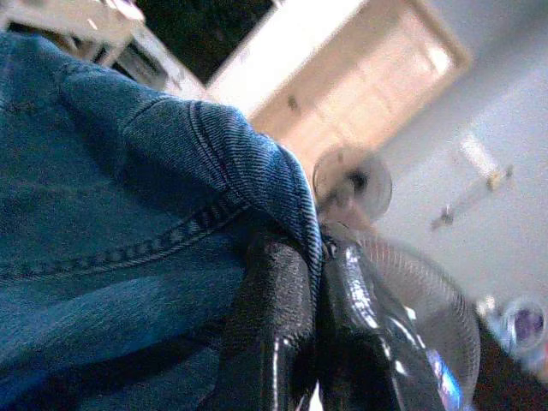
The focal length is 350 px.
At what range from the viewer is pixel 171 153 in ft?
0.342

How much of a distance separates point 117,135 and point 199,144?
39mm

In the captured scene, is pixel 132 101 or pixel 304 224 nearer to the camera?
pixel 304 224

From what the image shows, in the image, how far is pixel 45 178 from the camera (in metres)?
0.132

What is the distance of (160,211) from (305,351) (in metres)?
0.073

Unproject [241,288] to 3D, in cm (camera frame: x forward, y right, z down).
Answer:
(6.6, -0.7, 1.5)

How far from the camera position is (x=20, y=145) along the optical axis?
137mm

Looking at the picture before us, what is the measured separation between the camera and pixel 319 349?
66 mm

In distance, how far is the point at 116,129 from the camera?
0.119m

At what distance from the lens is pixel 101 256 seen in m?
0.115

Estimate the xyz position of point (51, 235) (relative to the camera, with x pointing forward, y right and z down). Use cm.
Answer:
(12.3, -8.0, 1.0)

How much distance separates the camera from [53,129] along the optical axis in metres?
0.137

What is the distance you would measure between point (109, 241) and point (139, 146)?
34 mm

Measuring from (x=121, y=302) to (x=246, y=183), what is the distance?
4.3 centimetres

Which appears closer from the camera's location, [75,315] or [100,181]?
[75,315]

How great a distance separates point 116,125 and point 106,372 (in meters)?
0.077

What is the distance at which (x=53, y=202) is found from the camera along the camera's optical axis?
0.128 meters

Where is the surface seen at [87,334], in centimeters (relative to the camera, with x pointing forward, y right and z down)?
(8.5, -4.7, 3.1)

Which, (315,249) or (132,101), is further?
(132,101)

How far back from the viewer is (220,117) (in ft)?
0.309

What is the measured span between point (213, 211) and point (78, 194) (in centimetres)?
5.9
